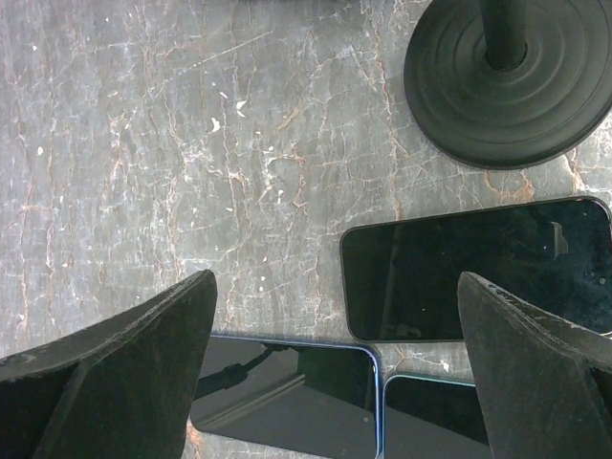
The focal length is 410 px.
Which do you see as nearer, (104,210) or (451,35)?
(451,35)

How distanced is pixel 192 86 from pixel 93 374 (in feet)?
0.927

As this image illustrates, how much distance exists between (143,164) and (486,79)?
0.863 feet

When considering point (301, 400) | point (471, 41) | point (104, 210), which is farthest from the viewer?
point (104, 210)

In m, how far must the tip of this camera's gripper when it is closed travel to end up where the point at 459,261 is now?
0.105

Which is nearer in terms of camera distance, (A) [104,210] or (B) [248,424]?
(B) [248,424]

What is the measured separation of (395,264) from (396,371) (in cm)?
6.6

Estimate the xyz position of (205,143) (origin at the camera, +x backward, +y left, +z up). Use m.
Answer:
(-0.316, 0.074, 0.064)

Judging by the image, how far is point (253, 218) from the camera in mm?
295

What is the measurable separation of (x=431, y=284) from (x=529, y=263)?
0.053 metres

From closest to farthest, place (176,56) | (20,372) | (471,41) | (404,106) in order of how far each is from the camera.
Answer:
(20,372)
(471,41)
(404,106)
(176,56)

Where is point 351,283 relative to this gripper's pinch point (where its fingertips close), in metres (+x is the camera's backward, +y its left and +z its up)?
(-0.106, -0.017, -0.014)

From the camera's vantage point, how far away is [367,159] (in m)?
0.256

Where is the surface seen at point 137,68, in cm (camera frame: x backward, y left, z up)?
(-35.0, 13.7, 13.1)

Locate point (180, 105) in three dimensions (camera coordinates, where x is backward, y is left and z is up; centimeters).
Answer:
(-32.8, 9.6, 9.5)

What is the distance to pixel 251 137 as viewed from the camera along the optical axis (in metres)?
0.297

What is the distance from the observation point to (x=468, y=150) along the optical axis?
0.218 metres

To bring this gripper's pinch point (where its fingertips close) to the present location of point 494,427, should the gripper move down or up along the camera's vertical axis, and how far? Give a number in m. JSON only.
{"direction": "down", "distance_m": 0.036}

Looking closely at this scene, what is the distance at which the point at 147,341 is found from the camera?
0.327 ft

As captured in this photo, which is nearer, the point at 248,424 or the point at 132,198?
the point at 248,424

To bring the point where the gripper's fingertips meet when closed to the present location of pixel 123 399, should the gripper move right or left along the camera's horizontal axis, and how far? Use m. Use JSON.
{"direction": "left", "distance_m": 0.049}

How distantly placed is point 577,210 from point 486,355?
0.126 meters

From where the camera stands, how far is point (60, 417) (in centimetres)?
7.0

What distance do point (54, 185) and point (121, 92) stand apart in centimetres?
11.2

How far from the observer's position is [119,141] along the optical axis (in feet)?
1.176

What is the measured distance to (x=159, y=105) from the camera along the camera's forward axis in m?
0.338

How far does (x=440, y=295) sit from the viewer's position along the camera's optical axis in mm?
228
